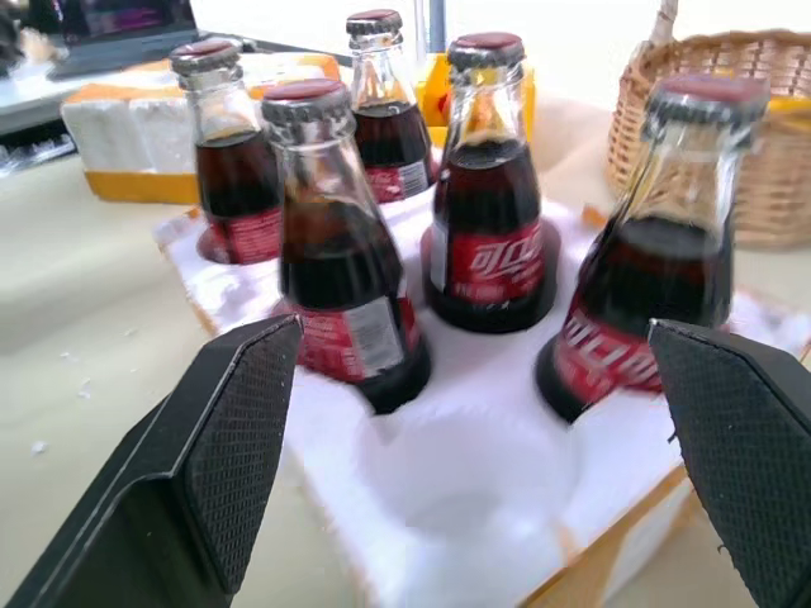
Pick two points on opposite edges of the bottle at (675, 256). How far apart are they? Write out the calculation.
Real size ≈ 4.3 cm
Edges: (605, 226), (731, 280)
Size in the image = √((731 - 605)² + (280 - 226)²) = 137 px
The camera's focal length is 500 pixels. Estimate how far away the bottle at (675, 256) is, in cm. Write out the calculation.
Depth = focal length × real size / size in the image = 500 × 4.3 / 137 = 15.7 cm
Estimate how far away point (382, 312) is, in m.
0.188
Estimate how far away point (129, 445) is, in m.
0.060
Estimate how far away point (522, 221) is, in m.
0.207
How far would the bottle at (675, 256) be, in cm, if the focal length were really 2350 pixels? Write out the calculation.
Depth = focal length × real size / size in the image = 2350 × 4.3 / 137 = 73.8 cm
